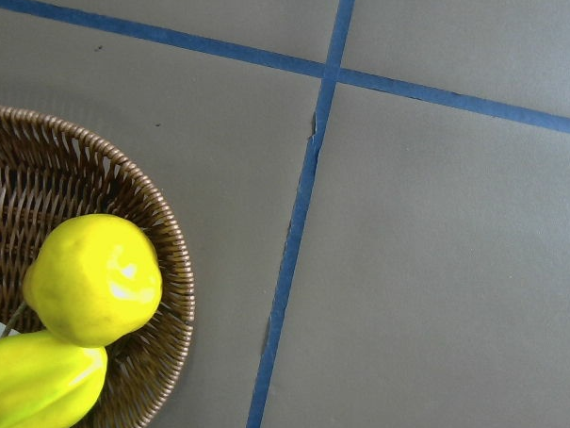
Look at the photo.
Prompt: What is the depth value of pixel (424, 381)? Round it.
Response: Roughly 32 cm.

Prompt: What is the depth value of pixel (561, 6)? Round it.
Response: Roughly 30 cm.

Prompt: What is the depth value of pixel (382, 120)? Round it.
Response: Roughly 30 cm.

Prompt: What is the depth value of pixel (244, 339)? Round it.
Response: Roughly 32 cm.

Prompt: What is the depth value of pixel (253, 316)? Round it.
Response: Roughly 31 cm.

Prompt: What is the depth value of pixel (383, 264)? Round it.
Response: Roughly 31 cm.

